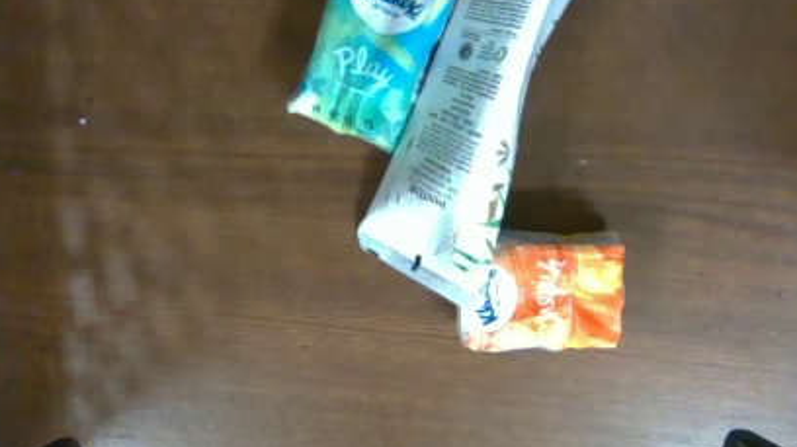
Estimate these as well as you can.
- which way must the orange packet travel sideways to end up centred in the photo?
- Left.
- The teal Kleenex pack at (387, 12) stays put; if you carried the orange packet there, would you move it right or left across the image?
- Left.
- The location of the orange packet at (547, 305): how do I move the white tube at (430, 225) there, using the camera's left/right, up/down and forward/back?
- Right by 0.05 metres, down by 0.04 metres, forward by 0.01 metres.
